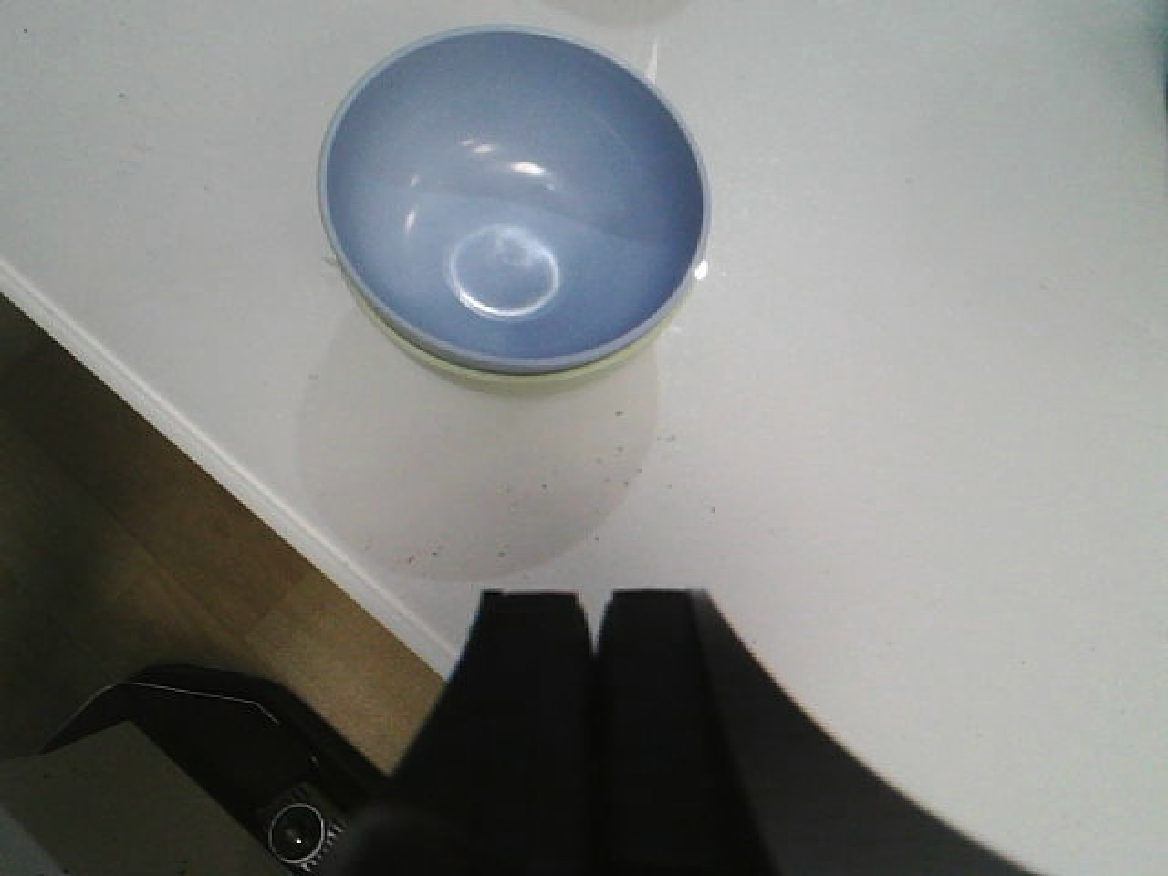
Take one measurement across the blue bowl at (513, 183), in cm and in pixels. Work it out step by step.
True size ≈ 13.3 cm
Edges: (320, 201), (707, 201)
Size in pixels = 707 - 320 = 387 px
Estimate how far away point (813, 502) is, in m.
0.347
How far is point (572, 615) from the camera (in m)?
0.108
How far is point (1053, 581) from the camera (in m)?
0.340
